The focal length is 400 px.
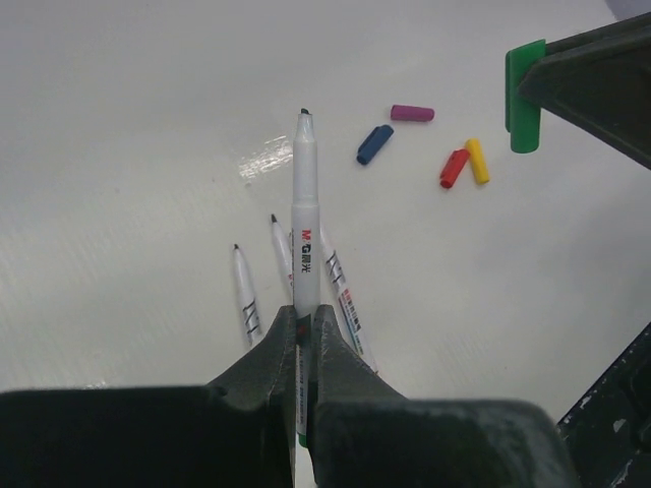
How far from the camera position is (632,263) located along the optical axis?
41.0cm

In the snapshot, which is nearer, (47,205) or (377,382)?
(377,382)

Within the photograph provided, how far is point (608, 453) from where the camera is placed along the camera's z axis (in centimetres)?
33.3

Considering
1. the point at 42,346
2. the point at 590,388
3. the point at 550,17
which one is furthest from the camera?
the point at 550,17

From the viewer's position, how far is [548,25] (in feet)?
1.518

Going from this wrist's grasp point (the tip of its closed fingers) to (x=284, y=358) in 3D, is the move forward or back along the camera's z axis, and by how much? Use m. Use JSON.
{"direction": "back", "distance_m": 0.054}

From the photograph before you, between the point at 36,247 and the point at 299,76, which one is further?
the point at 299,76

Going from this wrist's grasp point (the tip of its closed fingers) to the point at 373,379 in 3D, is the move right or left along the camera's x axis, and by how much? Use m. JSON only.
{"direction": "right", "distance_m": 0.017}

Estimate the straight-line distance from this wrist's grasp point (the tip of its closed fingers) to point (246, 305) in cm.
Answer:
11.7

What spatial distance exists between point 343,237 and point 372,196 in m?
0.045

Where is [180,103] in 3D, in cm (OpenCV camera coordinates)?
(-10.7, -10.3, 28.0)

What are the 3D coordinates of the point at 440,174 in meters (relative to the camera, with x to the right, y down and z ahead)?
(0.097, -0.064, 0.347)

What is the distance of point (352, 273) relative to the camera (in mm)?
294

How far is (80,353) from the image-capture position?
0.222 metres

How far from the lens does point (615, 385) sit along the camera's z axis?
356 mm

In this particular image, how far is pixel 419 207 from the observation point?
0.331 meters

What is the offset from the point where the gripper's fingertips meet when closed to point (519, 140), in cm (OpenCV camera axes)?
(8.4, -6.8, 0.9)

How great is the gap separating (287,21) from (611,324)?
409 mm

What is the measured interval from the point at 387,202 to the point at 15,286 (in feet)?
0.823

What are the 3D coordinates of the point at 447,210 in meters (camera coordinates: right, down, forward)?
(0.100, -0.031, 0.340)

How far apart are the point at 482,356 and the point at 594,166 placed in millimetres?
267

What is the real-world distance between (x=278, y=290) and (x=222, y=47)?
0.193 meters

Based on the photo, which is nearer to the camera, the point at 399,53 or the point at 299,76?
the point at 299,76

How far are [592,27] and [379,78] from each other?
346 mm

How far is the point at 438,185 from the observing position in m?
0.344

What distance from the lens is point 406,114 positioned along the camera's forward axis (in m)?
0.341

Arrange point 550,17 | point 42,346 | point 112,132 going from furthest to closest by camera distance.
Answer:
point 550,17
point 112,132
point 42,346
